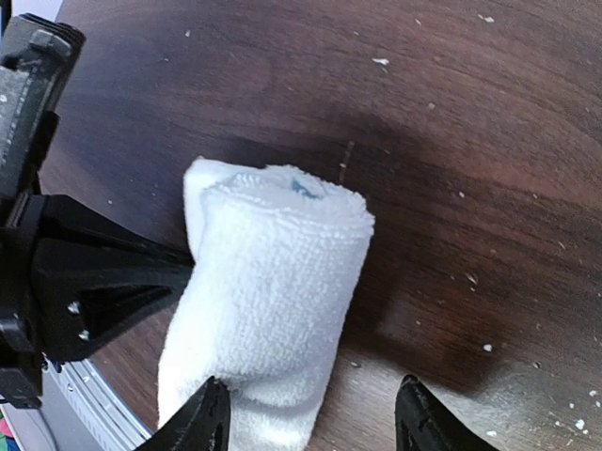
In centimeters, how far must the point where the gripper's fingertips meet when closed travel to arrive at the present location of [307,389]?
0.6

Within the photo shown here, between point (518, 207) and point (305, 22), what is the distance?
0.118 metres

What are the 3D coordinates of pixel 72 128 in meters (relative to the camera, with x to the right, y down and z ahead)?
(-0.217, -0.089, 0.233)

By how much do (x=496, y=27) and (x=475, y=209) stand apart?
2.82 inches

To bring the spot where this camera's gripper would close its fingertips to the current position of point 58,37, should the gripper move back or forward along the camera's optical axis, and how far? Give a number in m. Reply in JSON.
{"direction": "back", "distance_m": 0.032}

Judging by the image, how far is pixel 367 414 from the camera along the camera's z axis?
0.396 feet

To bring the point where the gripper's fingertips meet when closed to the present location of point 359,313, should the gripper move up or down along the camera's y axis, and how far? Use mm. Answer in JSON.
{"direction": "up", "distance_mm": 19}

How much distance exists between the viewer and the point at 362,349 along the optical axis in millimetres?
121

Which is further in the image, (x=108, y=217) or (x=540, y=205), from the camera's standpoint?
(x=108, y=217)

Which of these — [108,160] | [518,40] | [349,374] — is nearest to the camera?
[518,40]

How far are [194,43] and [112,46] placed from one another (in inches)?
4.46

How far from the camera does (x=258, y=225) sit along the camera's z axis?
85 millimetres

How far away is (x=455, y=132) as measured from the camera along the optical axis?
102 millimetres

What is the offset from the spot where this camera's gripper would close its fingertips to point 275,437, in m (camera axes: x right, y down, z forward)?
(-0.013, 0.024, 0.007)

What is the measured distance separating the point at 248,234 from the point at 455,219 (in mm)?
71

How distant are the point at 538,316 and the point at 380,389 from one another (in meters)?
0.069

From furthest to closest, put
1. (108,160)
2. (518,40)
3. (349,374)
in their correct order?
(108,160), (349,374), (518,40)

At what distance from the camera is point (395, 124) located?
0.366 ft

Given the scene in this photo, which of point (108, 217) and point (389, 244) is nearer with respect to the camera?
point (389, 244)

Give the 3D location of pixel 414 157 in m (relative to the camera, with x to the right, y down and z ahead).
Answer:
(0.039, -0.024, 0.109)

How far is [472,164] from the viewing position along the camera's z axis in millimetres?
100

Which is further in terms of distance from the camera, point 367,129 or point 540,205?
point 367,129

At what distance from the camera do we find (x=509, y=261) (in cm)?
9.5

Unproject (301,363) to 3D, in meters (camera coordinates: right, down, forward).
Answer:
(-0.001, 0.043, 0.092)

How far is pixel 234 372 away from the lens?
8.7 centimetres

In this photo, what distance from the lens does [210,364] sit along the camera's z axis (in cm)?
8.6

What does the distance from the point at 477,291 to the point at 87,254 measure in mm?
148
